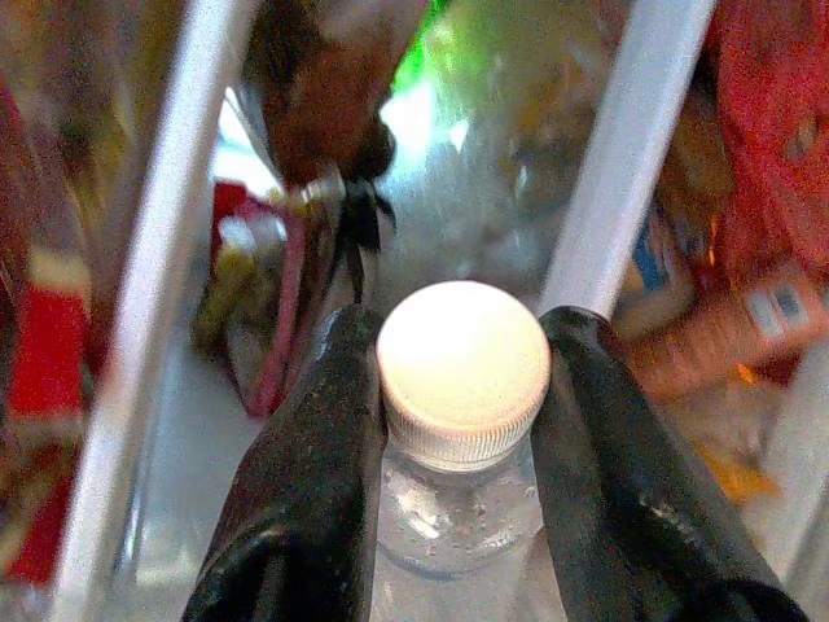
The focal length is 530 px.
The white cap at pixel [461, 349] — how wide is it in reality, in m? 0.026 m
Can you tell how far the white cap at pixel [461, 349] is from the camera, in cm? 8.5 cm
